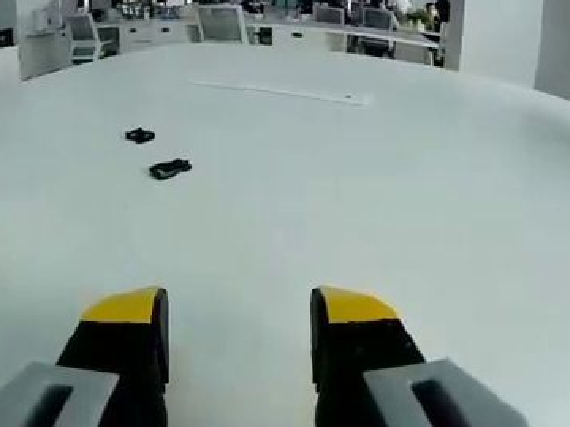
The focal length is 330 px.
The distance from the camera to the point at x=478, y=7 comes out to 1.8 metres.
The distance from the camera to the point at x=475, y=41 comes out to 2.0 metres.
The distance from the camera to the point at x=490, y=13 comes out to 1.8 metres.
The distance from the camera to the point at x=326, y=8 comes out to 3.7 metres.
